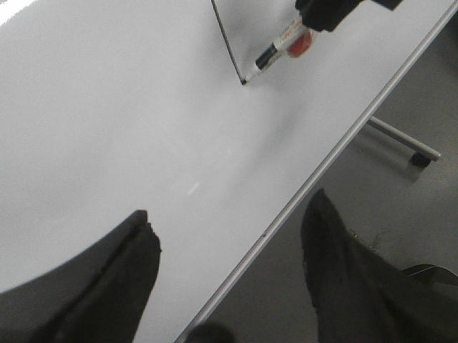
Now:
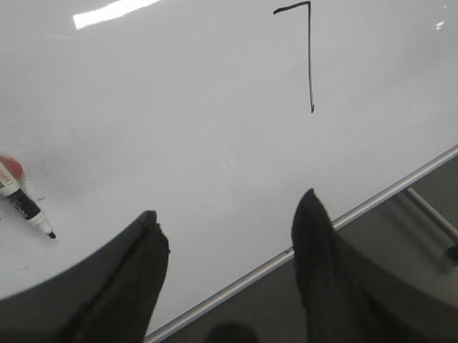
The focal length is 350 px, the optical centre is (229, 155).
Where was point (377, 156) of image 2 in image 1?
[325, 110]
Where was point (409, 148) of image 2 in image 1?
[353, 91]
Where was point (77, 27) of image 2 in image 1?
out of view
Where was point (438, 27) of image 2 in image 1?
out of view
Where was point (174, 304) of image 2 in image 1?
[171, 326]
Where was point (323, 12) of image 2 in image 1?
out of view
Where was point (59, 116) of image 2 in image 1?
out of view
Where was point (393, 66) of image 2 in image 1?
hidden
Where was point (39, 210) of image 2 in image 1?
out of view
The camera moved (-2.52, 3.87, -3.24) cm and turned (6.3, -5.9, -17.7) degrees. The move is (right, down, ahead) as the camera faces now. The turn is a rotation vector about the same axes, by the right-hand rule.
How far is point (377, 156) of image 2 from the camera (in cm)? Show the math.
Same point in image 1: (325, 110)
Lens distortion: small
Corrected for the turn = (325, 110) rotated by (-6.3, 5.9, 17.7) degrees = (368, 185)
Parallax in y = 185 − 156 = 29 px
Pixels from centre = 185 − 155 = 30 px
Depth = (focal length × move down − pixels from centre × move ahead) / parallax = (350 × 3.87 − 30 × (-3.24)) / 29 = (1354.5 − (-97.2)) / 29 = 1451.7 / 29 = 50.1 cm
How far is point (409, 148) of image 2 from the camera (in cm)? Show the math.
Same point in image 1: (353, 91)
Lens distortion: small
Corrected for the turn = (353, 91) rotated by (-6.3, 5.9, 17.7) degrees = (402, 175)
Parallax in y = 175 − 148 = 27 px
Pixels from centre = 175 − 155 = 20 px
Depth = (focal length × move down − pixels from centre × move ahead) / parallax = (350 × 3.87 − 20 × (-3.24)) / 27 = (1354.5 − (-64.8)) / 27 = 1419.3 / 27 = 52.6 cm
